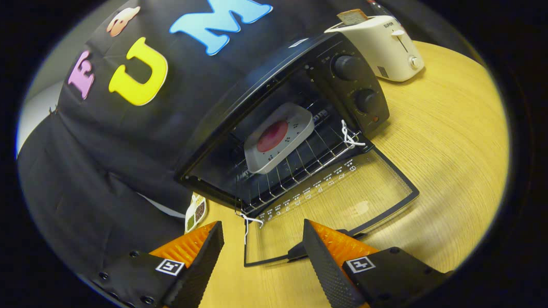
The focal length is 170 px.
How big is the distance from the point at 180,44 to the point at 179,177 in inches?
23.82

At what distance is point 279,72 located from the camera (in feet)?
0.51

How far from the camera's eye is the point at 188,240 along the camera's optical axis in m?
0.09

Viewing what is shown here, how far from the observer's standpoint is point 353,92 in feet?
0.57

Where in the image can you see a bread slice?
(353,16)

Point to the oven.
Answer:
[261,101]

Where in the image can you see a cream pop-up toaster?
[387, 47]

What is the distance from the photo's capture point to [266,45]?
48.9 cm

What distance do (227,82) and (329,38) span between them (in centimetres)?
50.6

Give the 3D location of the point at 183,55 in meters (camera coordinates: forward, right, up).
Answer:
(0.449, -0.339, 0.433)

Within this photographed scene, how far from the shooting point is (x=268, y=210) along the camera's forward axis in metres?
0.26

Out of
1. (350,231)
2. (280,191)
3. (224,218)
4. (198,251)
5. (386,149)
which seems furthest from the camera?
(224,218)

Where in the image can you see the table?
(450,137)

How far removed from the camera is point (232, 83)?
55.9cm

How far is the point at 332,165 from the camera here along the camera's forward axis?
238mm

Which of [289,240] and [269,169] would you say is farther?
[269,169]

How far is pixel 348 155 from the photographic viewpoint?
223mm

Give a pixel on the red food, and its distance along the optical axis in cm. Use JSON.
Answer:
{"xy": [272, 136], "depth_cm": 32.2}

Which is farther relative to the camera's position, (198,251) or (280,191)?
(280,191)

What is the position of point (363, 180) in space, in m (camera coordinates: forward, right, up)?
(0.194, 0.118, -0.039)

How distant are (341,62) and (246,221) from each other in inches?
12.17

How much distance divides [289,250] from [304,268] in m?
0.04
